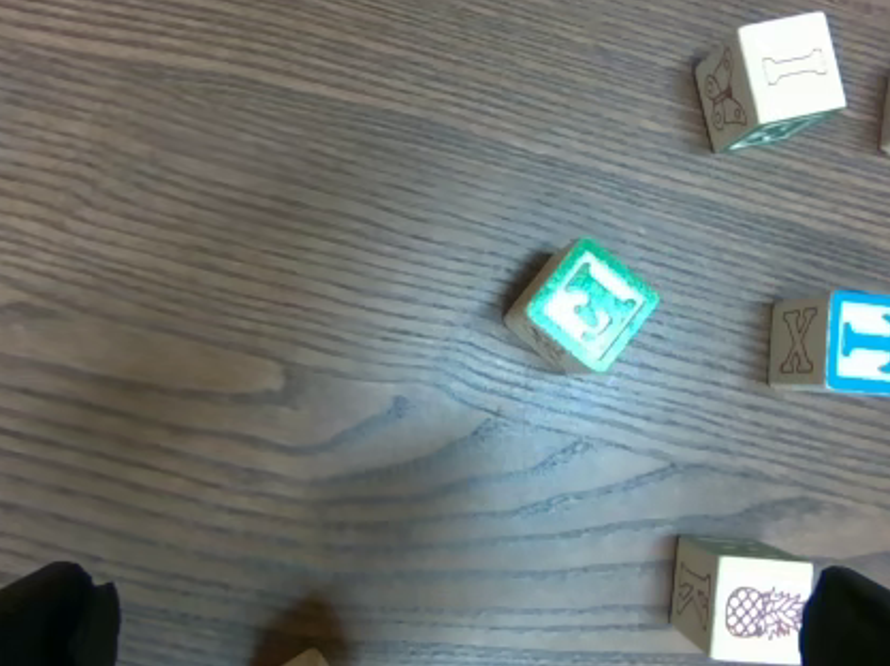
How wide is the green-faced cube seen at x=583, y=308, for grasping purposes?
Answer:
3.3 centimeters
